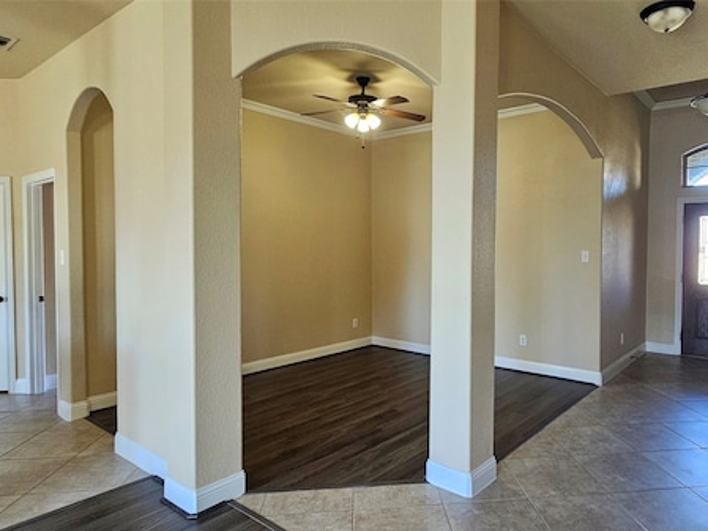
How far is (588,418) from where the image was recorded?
406cm

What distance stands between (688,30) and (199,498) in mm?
4354

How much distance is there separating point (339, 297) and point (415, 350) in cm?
125

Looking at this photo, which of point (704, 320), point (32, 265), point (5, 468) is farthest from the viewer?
point (704, 320)

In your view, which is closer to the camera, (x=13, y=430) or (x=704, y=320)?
(x=13, y=430)

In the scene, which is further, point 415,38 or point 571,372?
point 571,372

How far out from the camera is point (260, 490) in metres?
2.97

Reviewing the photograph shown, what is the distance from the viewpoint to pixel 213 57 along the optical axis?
9.01 ft

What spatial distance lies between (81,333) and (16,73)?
8.02 ft

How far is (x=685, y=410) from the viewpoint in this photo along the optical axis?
4190mm

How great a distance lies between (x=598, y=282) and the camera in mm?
5006

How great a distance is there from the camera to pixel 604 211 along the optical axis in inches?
197

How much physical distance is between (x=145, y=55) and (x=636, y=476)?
4021 mm

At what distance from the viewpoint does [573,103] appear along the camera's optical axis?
4.04 meters

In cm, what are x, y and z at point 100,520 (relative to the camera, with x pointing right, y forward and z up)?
(-133, 273, -135)

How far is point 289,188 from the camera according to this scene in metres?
6.03

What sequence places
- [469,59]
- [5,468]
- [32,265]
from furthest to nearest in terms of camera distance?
[32,265]
[5,468]
[469,59]

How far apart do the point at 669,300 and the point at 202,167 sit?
6.14 metres

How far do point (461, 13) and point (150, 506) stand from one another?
3.30 metres

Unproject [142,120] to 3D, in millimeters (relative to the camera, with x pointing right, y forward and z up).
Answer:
(-1302, 3182, 900)

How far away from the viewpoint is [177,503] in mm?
2837

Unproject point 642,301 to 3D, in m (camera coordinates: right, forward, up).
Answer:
(3.79, 6.30, -0.48)

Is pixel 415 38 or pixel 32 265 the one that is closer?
pixel 415 38
